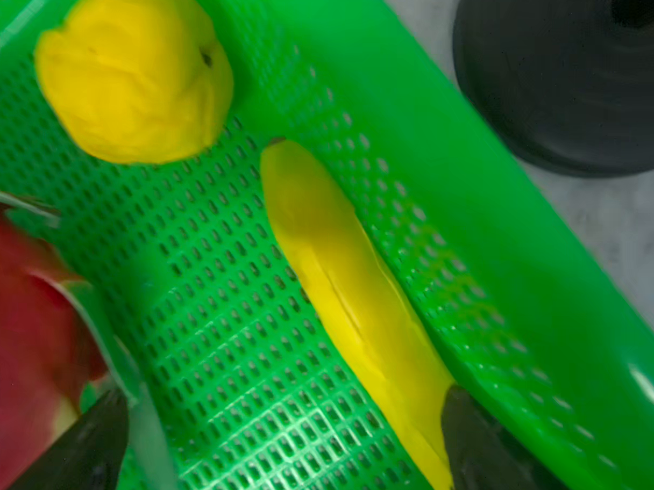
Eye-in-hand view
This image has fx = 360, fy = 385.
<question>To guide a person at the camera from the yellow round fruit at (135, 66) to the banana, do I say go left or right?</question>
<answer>right</answer>
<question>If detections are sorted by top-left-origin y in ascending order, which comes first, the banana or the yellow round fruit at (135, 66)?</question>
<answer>the yellow round fruit</answer>
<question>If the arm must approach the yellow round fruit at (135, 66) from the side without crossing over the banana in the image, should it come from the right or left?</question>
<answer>left</answer>
